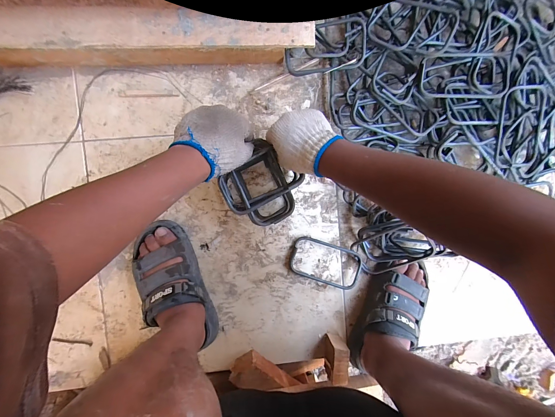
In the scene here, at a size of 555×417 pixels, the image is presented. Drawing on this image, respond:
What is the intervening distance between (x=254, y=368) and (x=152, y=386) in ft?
1.073

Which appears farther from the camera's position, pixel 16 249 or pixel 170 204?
pixel 170 204

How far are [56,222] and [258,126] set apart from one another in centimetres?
38.1

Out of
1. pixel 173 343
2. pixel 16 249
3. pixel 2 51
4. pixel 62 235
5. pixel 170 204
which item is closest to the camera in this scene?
pixel 16 249

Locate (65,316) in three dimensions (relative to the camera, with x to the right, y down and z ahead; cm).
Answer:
(-43.3, 21.9, 49.4)

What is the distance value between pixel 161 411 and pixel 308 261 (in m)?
0.379

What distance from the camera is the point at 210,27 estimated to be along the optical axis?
1.374 feet

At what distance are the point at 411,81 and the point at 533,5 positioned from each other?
34.0 centimetres

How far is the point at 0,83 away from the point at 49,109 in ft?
0.252

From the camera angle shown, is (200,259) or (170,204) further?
(200,259)

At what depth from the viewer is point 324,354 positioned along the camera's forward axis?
1.691ft

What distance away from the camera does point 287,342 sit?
52.2 centimetres

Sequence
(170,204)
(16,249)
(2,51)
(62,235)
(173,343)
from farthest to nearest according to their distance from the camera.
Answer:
1. (2,51)
2. (173,343)
3. (170,204)
4. (62,235)
5. (16,249)

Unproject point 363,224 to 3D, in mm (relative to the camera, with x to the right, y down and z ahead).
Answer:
(182, 35, 514)

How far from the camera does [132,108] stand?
477mm

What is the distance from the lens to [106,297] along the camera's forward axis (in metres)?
0.495

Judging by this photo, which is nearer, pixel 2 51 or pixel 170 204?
pixel 170 204

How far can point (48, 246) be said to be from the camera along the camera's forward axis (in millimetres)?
176

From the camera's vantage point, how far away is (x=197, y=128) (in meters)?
0.315

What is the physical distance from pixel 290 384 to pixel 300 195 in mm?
404

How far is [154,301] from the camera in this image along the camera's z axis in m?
0.411

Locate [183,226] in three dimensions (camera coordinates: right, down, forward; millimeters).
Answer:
(-193, 36, 497)

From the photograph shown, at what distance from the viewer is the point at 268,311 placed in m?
0.515
